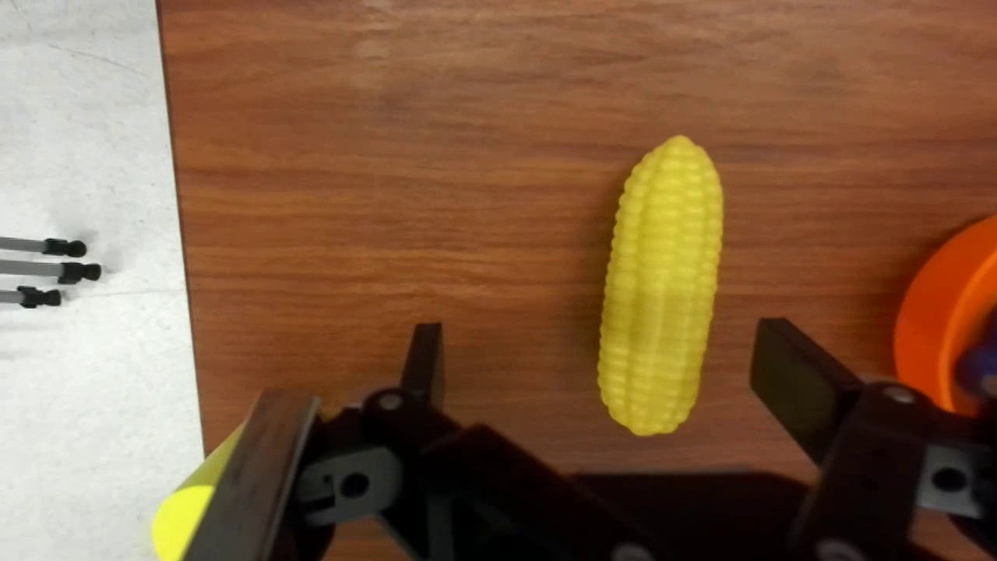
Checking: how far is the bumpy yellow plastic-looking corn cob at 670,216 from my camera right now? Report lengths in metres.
about 0.164 metres
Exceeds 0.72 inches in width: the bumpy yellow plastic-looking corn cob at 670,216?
yes
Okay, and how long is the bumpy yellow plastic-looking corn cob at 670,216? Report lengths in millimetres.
about 91 millimetres
